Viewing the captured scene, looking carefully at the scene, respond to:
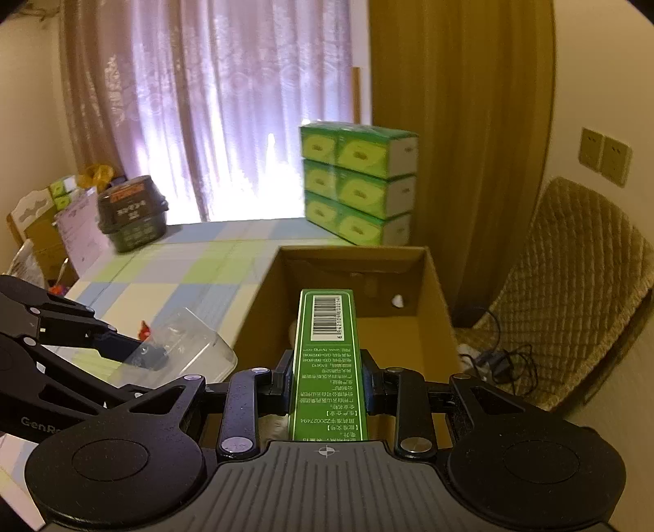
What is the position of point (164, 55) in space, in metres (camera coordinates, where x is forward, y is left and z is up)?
(1.100, 0.839, 1.183)

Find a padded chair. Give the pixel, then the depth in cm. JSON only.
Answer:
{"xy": [572, 295], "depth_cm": 50.3}

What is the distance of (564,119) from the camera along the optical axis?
0.52 meters

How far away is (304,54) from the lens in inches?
46.13

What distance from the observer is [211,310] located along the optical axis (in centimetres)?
52.6

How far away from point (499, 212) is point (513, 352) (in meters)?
0.39

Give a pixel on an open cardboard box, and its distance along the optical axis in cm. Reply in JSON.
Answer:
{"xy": [433, 287], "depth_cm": 36.3}

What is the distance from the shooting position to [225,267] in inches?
25.01

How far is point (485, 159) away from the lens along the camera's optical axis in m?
0.67

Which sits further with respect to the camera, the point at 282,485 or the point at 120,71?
the point at 120,71

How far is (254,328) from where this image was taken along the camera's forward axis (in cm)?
33.8

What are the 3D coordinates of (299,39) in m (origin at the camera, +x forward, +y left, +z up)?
(1.123, 0.123, 1.168)

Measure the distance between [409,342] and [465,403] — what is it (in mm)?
387

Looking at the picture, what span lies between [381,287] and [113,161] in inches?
74.21

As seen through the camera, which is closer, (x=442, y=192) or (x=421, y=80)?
(x=421, y=80)

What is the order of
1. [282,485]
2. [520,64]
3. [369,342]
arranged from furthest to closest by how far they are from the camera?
[520,64] → [369,342] → [282,485]

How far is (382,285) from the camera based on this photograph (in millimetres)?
448

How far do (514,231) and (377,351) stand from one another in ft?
2.17

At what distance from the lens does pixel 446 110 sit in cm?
60.6

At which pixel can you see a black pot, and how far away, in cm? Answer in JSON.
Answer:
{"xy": [131, 217], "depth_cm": 67.0}
